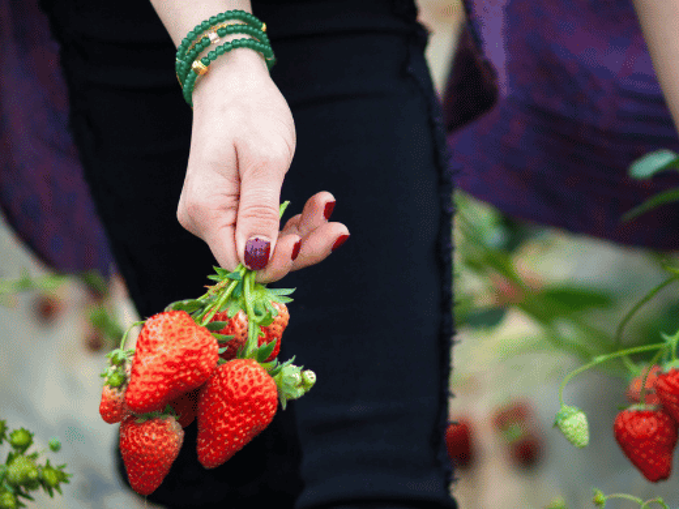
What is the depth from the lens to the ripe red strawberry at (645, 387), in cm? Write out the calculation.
Opposite edges: (653, 365), (653, 405)
True size parallel to the image plane ≈ 2.4 cm
Size in pixels = 405 - 365 = 40 px
Focal length ≈ 2740 px
Depth = focal length * true size / size in pixels = 2740 * 2.4 / 40 = 164.4 cm
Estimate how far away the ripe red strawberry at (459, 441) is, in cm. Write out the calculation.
Opposite edges: (458, 420), (462, 470)
True size parallel to the image plane ≈ 4.2 cm
Size in pixels = sqrt((462 - 458)^2 + (470 - 420)^2) = 50 px
Depth = focal length * true size / size in pixels = 2740 * 4.2 / 50 = 230.2 cm
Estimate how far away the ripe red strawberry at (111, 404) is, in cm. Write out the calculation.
Opposite edges: (110, 385), (110, 424)
True size parallel to the image plane ≈ 2.0 cm
Size in pixels = 424 - 385 = 39 px
Depth = focal length * true size / size in pixels = 2740 * 2.0 / 39 = 140.5 cm
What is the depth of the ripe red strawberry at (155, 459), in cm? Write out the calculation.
Opposite edges: (145, 415), (145, 495)
True size parallel to the image plane ≈ 4.3 cm
Size in pixels = 495 - 415 = 80 px
Depth = focal length * true size / size in pixels = 2740 * 4.3 / 80 = 147.3 cm
